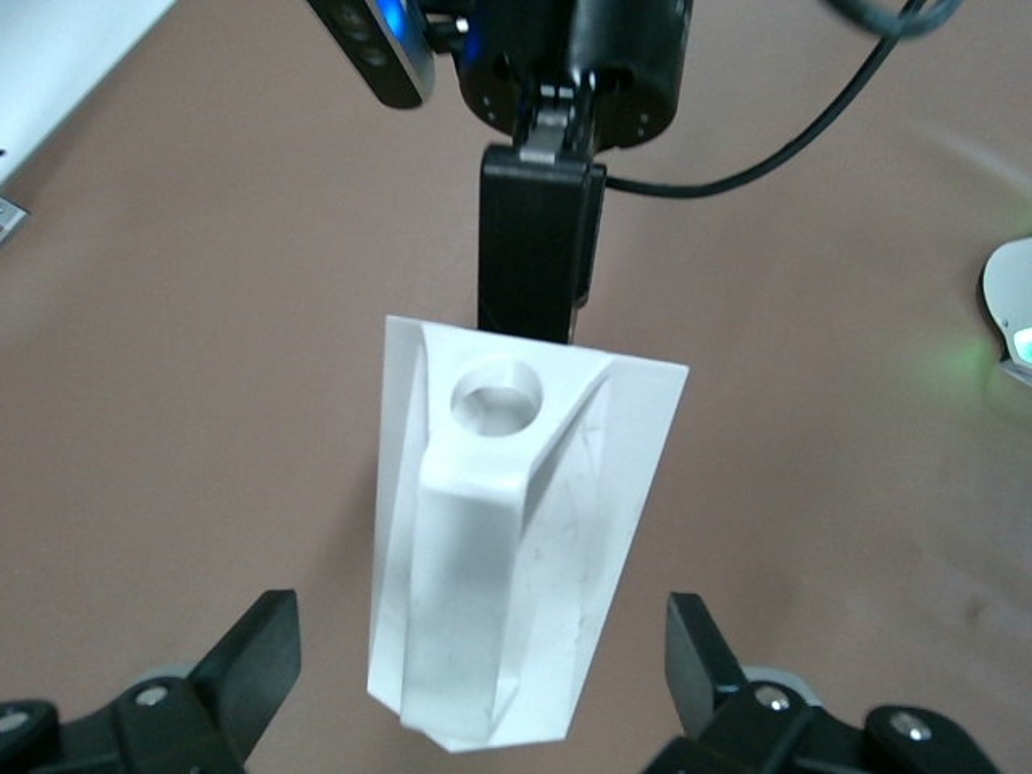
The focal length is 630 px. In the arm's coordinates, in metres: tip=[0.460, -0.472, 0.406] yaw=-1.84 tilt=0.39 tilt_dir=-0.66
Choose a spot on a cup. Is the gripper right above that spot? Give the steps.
Cup: at (516, 549)
Going straight down, the gripper lands at: (476, 625)
Error right in the image: about 0.010 m
Error up in the image: about 0.021 m
Image right, in the arm's axes = (cos(yaw), sin(yaw)) = (cos(-1.84), sin(-1.84)) = (-0.266, -0.964)
Image up, in the arm's axes = (-sin(yaw), cos(yaw)) = (0.964, -0.266)
Move = error right * image right + error up * image up = 0.010 * (-0.266, -0.964) + 0.021 * (0.964, -0.266) = (0.018, -0.015) m
New position = tip + move = (0.460, -0.472) + (0.018, -0.015) = (0.478, -0.487) m
Distance to move = sqrt(0.018^2 + (-0.015)^2) = 0.023 m
Lined up (within 0.02 m)? 0.023 >= 0.02, so no
